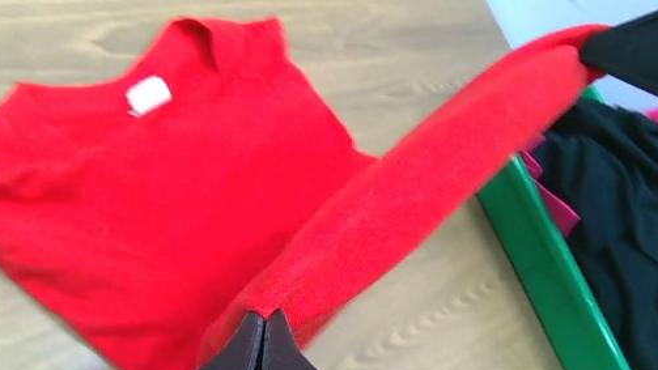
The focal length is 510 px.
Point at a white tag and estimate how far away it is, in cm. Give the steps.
Location: (148, 94)
Opposite edges: (129, 104), (165, 85)
Apparent size = sqrt((165 - 129)^2 + (104 - 85)^2) = 41 px
Physical size: about 2.9 cm
Distance from the camera = focal length * physical size / apparent size = 510 * 2.9 / 41 = 36.1 cm
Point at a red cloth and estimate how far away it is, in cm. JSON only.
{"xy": [131, 221], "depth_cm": 32.0}
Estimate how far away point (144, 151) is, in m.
0.341
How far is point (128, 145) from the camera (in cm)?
33.7
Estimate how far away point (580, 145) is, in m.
0.484
